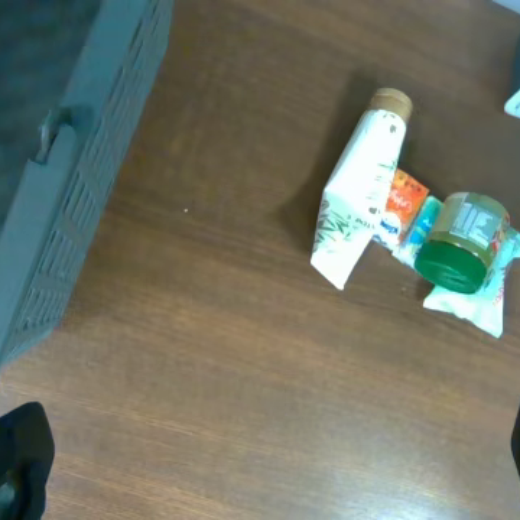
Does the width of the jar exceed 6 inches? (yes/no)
No.
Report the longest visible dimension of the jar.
3.7 inches.
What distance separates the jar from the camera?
17.1 inches.
